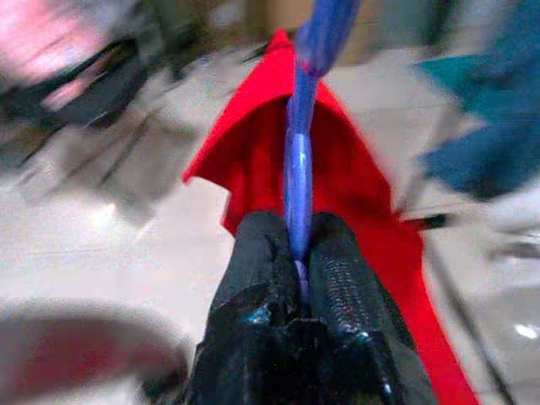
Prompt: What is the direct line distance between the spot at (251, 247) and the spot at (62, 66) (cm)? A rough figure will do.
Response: about 101 centimetres

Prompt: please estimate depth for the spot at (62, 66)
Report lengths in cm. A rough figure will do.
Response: about 87 centimetres

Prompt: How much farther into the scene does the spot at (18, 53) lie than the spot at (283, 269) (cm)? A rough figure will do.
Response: about 77 centimetres

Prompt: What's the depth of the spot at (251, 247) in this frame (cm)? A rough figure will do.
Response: about 7 centimetres

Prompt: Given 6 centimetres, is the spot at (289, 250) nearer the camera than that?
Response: no

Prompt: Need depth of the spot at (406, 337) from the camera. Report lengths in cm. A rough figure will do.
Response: about 6 centimetres

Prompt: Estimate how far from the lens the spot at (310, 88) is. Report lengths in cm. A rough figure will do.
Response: about 7 centimetres

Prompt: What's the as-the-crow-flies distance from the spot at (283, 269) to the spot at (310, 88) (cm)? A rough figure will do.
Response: about 4 centimetres

